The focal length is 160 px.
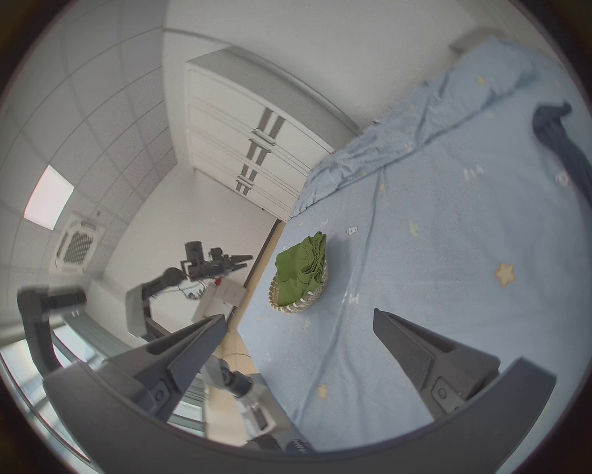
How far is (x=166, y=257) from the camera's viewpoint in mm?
2709

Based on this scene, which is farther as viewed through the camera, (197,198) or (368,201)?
(197,198)

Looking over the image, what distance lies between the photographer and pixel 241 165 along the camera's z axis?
69.50 inches

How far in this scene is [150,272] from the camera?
2.511 meters

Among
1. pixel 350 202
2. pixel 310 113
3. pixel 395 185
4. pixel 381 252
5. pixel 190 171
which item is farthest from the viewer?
pixel 190 171

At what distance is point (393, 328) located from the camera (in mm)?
63

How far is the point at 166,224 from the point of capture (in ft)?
9.181

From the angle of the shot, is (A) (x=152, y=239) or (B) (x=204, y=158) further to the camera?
(A) (x=152, y=239)

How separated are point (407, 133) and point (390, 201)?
0.283 meters

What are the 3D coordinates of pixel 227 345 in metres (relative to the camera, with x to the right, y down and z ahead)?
(-1.323, 2.096, 2.609)

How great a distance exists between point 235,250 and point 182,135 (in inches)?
97.37

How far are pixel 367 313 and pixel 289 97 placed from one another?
5.140ft

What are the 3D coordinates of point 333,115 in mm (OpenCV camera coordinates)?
(372, -1188, 1303)

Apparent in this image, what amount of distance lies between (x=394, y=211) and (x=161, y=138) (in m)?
3.696

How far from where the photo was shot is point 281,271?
611 millimetres

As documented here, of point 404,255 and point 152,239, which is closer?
point 404,255

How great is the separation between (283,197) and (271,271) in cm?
125.1

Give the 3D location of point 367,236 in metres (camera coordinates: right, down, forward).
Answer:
(0.218, -0.002, 0.460)

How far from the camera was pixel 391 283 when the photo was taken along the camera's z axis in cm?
31.6

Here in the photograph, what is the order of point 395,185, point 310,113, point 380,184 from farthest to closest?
point 310,113, point 380,184, point 395,185

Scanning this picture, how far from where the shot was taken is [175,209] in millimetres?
2915

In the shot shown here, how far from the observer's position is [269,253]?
3534 millimetres

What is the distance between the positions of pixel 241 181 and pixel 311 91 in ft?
4.568
